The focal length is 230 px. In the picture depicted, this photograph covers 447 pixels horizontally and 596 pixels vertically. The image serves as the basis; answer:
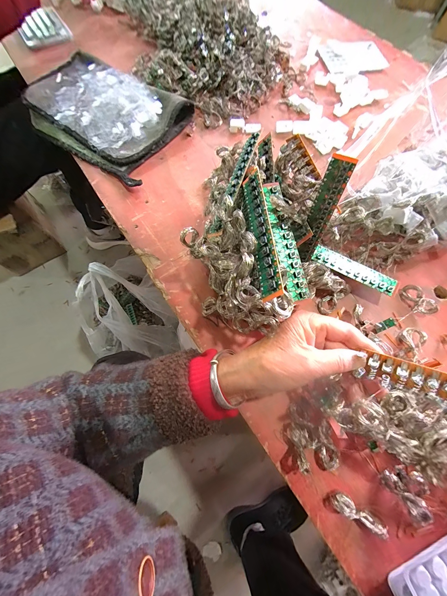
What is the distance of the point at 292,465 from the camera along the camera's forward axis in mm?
238

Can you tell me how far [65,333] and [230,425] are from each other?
674 millimetres

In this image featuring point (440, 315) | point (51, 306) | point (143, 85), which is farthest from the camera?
point (51, 306)

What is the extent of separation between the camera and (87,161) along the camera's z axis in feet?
1.28

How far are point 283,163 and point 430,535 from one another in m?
0.40

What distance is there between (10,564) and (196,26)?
2.504 feet

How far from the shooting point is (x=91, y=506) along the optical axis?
18.0 centimetres

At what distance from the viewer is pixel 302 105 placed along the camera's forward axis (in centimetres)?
44.6

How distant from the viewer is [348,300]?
0.30 meters

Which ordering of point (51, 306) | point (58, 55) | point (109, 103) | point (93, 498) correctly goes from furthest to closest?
point (51, 306) → point (58, 55) → point (109, 103) → point (93, 498)

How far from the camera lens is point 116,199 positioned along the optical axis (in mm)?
364

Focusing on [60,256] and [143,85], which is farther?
[60,256]

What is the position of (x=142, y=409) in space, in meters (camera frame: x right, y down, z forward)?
(-0.080, 0.110, 0.232)

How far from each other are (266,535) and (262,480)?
15.6 centimetres

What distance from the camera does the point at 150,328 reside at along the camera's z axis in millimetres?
624

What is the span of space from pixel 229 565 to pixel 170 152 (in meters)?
0.97

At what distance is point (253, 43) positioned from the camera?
0.48 meters

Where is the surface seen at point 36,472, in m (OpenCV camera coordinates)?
(-0.132, 0.124, 0.166)

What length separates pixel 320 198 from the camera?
0.23 meters

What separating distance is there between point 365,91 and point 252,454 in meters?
0.92

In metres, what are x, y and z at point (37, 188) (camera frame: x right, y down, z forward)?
(-0.919, -0.541, 1.159)

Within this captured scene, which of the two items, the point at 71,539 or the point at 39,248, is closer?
the point at 71,539

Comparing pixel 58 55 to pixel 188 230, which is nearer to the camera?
pixel 188 230
